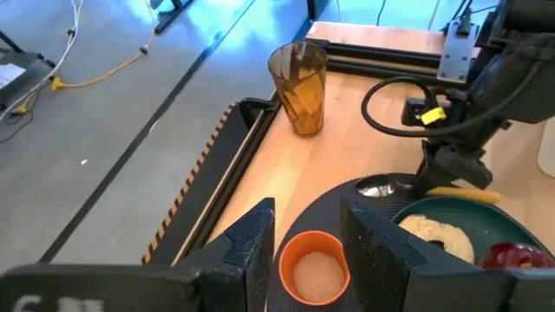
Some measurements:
Using depth, how far is the cup near (316,270) from the spot at (69,217)?
1.84m
camera to the cup near (316,270) longer than camera to the spot at (69,217)? (yes/no)
no
From where this photo was taken, how far away is the spot at (92,127)?
2.07m
Distance of the spot at (108,243) from camera < 3m? (yes/no)
yes
Estimate depth: the spot at (493,261).
0.31m
